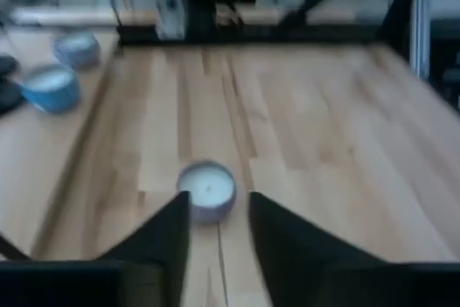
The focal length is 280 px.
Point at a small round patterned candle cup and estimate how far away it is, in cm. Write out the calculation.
Location: (206, 178)
Edge pixels: (195, 162), (223, 218)
Apparent span = sqrt((223 - 195)**2 + (218 - 162)**2) = 63 px
True span ~ 6.8 cm
Depth = focal length * true span / apparent span = 280 * 6.8 / 63 = 30.2 cm
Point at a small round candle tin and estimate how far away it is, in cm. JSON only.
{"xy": [76, 45], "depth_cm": 37.8}
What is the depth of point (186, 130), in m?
0.38
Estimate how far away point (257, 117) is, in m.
0.40
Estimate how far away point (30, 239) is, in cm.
23.0
